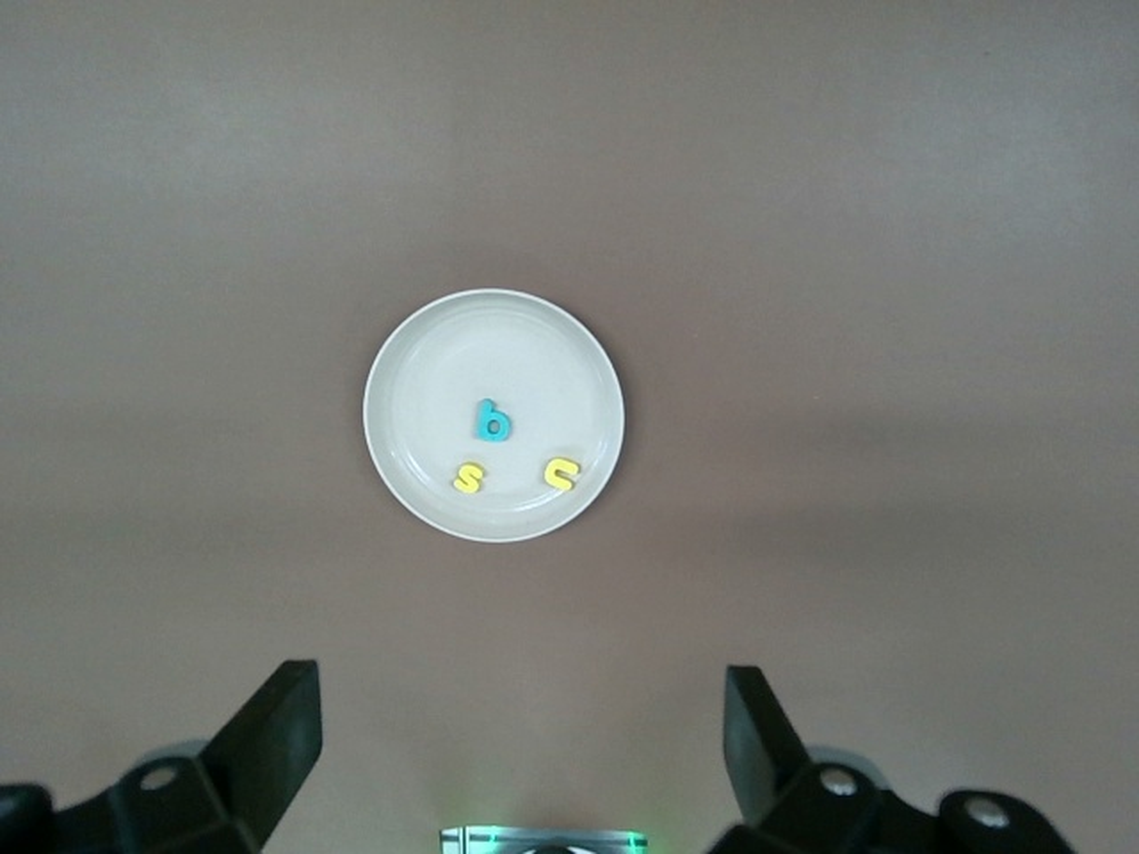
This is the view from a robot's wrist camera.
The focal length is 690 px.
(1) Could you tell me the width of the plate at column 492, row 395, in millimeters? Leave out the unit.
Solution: 199
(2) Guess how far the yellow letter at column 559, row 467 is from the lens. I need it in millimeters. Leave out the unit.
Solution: 551
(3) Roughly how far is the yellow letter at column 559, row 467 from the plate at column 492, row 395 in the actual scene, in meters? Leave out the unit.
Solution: 0.078
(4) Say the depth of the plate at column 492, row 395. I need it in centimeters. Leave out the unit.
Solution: 54.1
